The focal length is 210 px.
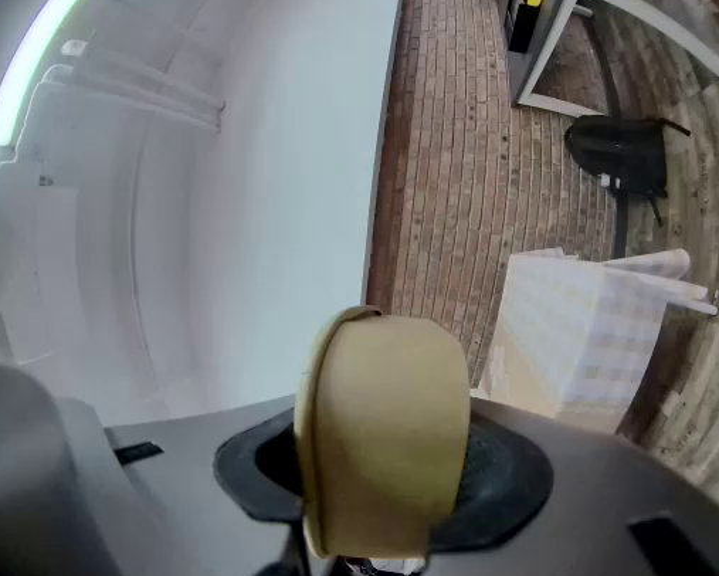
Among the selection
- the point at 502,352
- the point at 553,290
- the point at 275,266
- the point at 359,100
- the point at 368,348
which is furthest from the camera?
the point at 275,266

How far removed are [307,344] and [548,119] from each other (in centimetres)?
193.8

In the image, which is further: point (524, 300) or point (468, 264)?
point (468, 264)

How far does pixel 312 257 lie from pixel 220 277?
2.895ft

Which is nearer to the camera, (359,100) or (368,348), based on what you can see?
(368,348)

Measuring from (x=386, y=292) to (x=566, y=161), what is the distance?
1263 millimetres

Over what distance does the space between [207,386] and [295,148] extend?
2.358 meters

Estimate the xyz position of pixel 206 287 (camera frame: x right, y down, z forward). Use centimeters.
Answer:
(-128.8, -0.4, 162.7)

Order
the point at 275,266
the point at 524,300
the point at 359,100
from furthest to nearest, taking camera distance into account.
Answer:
the point at 275,266, the point at 359,100, the point at 524,300

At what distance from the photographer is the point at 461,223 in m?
1.009

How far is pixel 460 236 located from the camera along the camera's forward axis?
1023 millimetres

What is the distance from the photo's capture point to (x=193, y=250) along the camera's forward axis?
1.630 metres

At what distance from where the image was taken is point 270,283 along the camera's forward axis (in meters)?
1.348

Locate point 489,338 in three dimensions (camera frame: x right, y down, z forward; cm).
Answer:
(71.5, 28.3, 104.1)

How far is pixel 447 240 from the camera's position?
105.1cm

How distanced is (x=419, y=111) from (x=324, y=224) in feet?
2.802

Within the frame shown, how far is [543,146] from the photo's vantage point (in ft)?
2.514

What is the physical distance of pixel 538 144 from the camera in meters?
0.775

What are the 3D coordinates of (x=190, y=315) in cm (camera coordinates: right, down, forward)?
(-162.4, 26.4, 180.1)

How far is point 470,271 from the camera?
103.1 cm

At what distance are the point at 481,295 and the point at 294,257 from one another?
3.533 ft

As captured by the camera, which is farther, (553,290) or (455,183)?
(455,183)

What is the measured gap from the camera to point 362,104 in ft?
3.143
